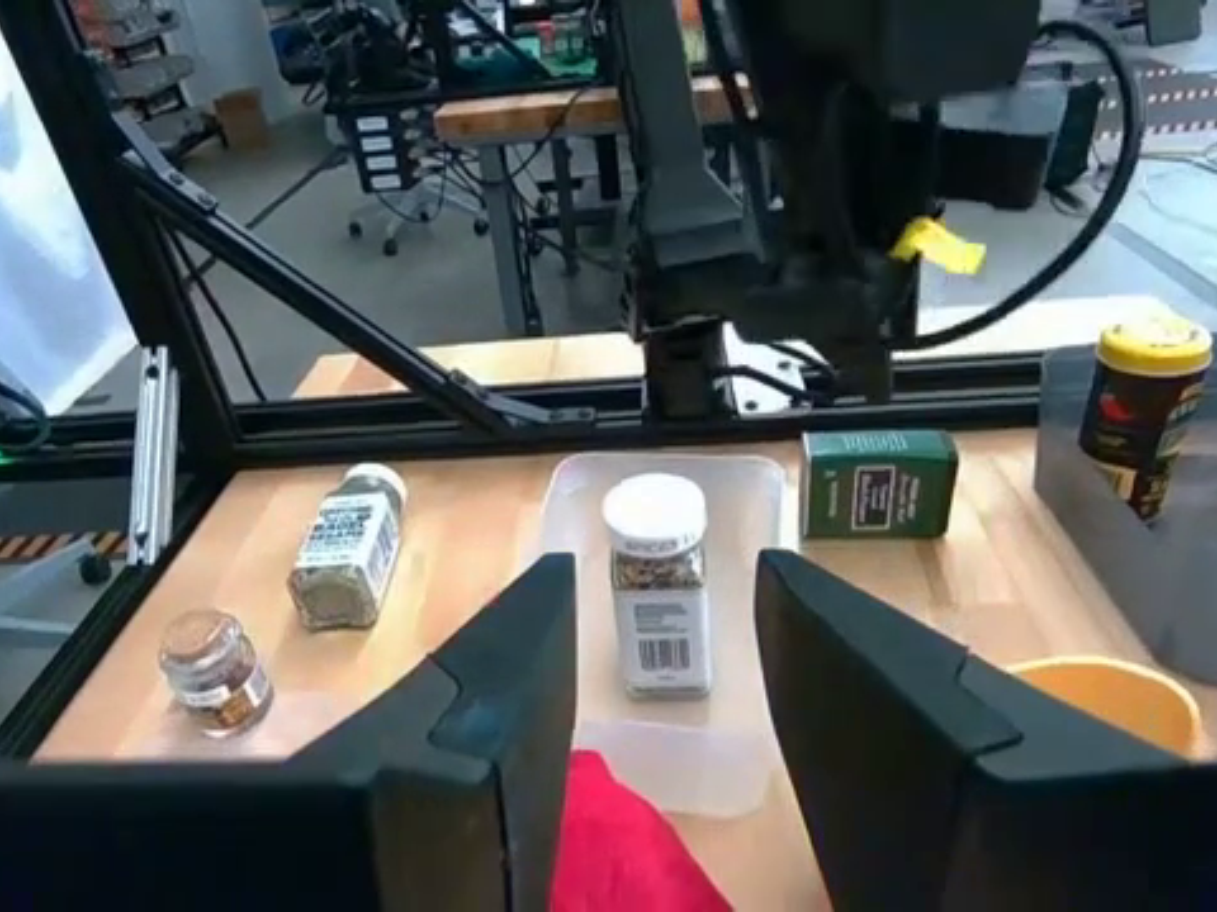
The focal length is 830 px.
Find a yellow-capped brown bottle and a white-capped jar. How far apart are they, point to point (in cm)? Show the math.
Yellow-capped brown bottle: pixel (1139, 414), depth ~ 42.5 cm
White-capped jar: pixel (660, 583), depth ~ 35.9 cm
Difference across the image ~ 26.8 cm
Depth difference = 42.5 - 35.9 = 6.6 cm
Total distance = sqrt(difference across the image**2 + depth difference**2) = sqrt(26.8**2 + 6.6**2) = 27.6 cm
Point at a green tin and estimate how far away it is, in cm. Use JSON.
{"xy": [878, 482], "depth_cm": 46.6}
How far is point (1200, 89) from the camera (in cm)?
359.5
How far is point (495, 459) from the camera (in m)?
0.61
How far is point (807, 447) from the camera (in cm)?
47.4
